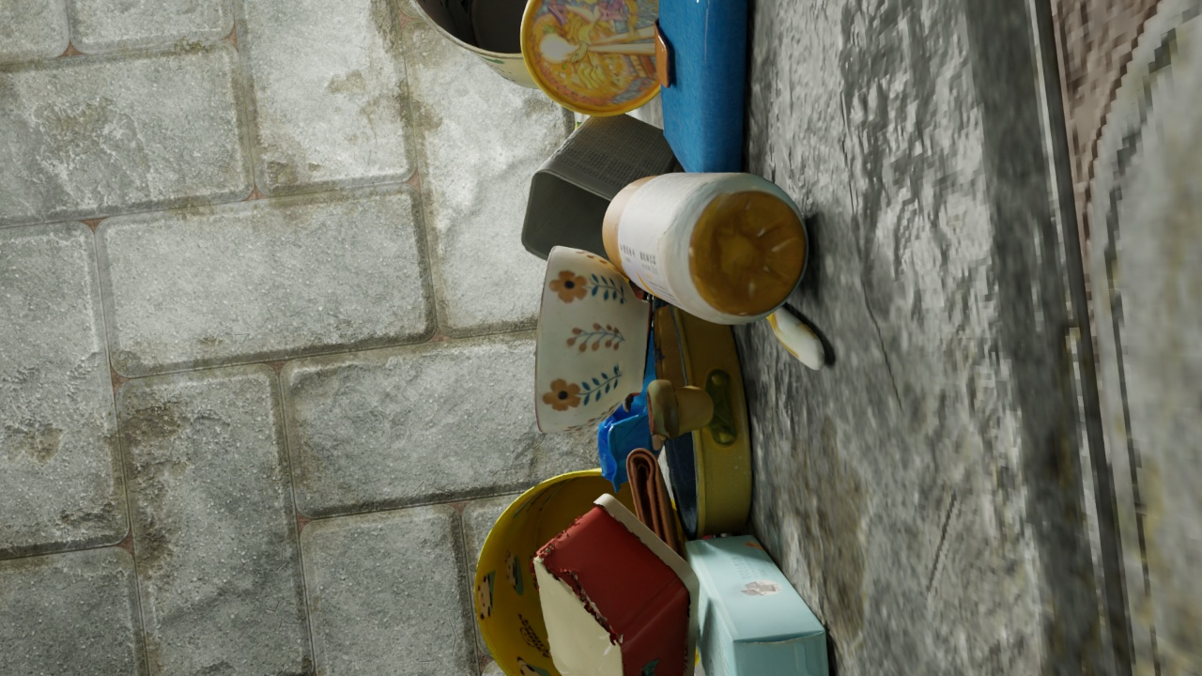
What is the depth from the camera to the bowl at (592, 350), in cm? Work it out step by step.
Edges: (574, 248), (561, 432)
Real size across the view ≈ 11.2 cm
Apparent size = √((574 − 561)² + (432 − 248)²) = 184 px
Focal length ≈ 860 px
Distance = focal length × real size / apparent size = 860 × 11.2 / 184 = 52.3 cm
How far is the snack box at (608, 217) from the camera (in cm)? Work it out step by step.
Edges: (592, 116), (628, 282)
Real size across the view ≈ 17.0 cm
Apparent size = √((628 − 592)² + (282 − 116)²) = 170 px
Distance = focal length × real size / apparent size = 860 × 17.0 / 170 = 86.0 cm
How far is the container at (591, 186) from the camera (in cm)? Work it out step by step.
Edges: (649, 123), (533, 255)
Real size across the view ≈ 14.1 cm
Apparent size = √((649 − 533)² + (255 − 123)²) = 176 px
Distance = focal length × real size / apparent size = 860 × 14.1 / 176 = 68.9 cm
